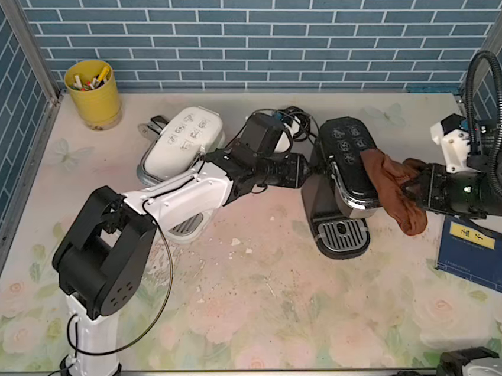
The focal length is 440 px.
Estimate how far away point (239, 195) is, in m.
0.689
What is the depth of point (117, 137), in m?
1.137
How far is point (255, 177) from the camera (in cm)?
71.1
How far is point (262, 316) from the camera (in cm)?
84.8
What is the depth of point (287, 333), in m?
0.830
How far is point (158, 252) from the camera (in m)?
0.929
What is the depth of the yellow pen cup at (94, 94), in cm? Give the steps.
Physical span ≈ 18.4 cm
Opposite edges: (85, 59), (104, 130)
Span in pixels = √((104 − 85)² + (130 − 59)²) = 73 px
Depth = focal length × physical span / span in pixels = 440 × 18.4 / 73 = 110.9 cm
